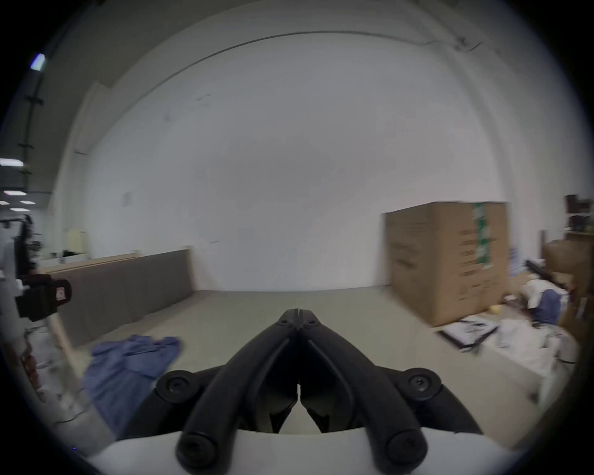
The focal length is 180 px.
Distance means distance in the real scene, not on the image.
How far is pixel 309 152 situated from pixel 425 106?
1.200 meters

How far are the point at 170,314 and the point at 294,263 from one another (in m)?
0.881

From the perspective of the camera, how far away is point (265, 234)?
1.216 metres

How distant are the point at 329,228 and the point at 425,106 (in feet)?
4.749

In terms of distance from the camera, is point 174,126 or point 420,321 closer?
point 420,321

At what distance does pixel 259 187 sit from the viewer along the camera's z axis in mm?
1203

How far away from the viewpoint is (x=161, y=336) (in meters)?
0.566

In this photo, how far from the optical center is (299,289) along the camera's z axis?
1204 millimetres

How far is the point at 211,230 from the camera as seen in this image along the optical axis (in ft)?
4.164

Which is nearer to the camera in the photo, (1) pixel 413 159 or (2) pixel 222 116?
(1) pixel 413 159

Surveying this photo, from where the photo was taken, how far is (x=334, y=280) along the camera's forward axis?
1168mm

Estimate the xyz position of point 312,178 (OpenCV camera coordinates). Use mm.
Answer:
(104, -406, 1153)

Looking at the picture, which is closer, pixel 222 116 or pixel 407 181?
pixel 407 181

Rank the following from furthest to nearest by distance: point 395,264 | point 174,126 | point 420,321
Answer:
point 174,126 → point 395,264 → point 420,321

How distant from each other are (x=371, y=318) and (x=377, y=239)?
59.5 centimetres

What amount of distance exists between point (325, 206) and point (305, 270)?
45.6cm

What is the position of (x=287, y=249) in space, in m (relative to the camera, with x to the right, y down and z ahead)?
(-0.063, 0.079, 1.201)

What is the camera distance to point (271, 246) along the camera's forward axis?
1.214 meters

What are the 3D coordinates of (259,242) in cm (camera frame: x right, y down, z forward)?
(-26.1, 3.6, 122.4)

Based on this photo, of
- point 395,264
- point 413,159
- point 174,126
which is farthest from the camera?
point 174,126

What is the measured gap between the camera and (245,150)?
47.23 inches

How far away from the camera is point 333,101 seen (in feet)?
3.596

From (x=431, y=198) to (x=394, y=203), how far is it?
12.71 inches
